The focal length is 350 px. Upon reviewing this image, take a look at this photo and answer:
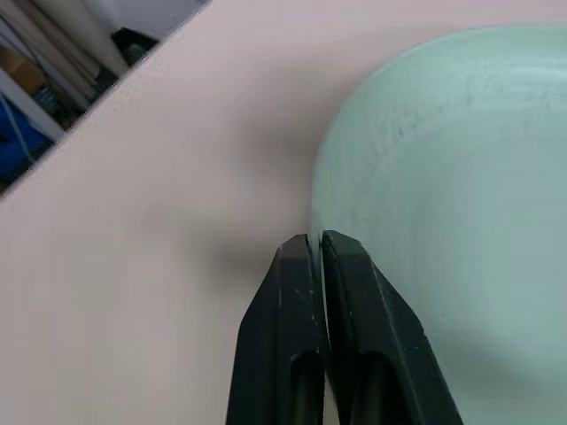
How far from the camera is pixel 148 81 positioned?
0.614ft

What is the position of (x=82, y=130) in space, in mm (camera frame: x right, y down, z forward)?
(-99, -41, 172)

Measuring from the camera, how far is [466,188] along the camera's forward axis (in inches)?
5.34

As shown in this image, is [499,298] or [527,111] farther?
[527,111]

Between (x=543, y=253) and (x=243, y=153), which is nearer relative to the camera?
(x=543, y=253)

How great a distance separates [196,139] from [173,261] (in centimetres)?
6.1

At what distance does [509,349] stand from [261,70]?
161 millimetres

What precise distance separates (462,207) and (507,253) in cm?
2.2

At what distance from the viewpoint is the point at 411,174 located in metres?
0.139

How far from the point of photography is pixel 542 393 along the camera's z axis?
0.336ft

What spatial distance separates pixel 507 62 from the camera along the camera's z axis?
0.149 metres

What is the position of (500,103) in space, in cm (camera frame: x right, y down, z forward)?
(9.4, -4.8, 15.1)

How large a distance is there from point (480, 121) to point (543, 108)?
1.15 inches

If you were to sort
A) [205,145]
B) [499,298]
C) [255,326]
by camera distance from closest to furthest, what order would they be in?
1. [255,326]
2. [499,298]
3. [205,145]

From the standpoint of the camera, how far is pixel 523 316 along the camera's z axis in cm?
11.0

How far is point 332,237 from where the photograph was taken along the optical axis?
93 mm

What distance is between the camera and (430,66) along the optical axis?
0.146 metres

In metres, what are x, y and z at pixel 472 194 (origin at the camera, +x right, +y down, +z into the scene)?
(0.072, -0.007, 0.134)

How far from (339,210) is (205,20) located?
0.503ft

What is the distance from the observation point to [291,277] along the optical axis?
74 millimetres

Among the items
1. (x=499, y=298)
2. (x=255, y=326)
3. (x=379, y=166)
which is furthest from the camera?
(x=379, y=166)

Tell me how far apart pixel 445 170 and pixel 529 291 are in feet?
0.174
